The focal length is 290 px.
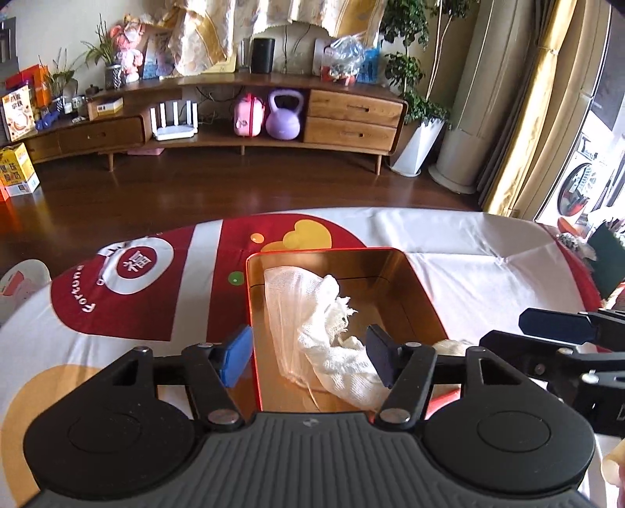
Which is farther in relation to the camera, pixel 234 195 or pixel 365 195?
pixel 365 195

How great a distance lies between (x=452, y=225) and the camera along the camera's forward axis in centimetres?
49.3

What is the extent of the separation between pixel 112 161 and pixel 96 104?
1.166 ft

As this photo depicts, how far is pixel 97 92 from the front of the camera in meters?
1.093

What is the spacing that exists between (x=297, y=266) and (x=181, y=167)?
1394mm

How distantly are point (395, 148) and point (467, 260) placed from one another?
1.239 metres

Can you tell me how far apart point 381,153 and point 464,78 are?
724 mm

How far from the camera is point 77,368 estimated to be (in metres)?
0.220

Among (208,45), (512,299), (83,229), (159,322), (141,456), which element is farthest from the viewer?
(208,45)

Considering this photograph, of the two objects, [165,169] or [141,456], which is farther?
[165,169]

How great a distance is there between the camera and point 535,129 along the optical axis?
1115 mm

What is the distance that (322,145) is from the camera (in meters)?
1.440

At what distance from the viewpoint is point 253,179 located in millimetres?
1416

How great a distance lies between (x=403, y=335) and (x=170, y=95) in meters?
1.565

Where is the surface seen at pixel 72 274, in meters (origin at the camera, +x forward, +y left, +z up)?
(0.299, 0.319, -0.020)

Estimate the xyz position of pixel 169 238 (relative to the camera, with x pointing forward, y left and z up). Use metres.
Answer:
(0.373, 0.194, 0.030)

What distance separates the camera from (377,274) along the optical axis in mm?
354

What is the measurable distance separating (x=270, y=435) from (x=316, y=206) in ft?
4.331

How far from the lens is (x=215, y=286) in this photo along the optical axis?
0.329 meters

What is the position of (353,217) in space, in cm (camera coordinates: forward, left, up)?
(46.1, -7.0, 6.9)

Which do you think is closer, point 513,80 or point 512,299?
point 512,299

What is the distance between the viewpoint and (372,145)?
1468 mm

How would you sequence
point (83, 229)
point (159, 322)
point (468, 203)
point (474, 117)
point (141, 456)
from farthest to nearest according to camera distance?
point (468, 203) > point (474, 117) > point (83, 229) > point (159, 322) > point (141, 456)
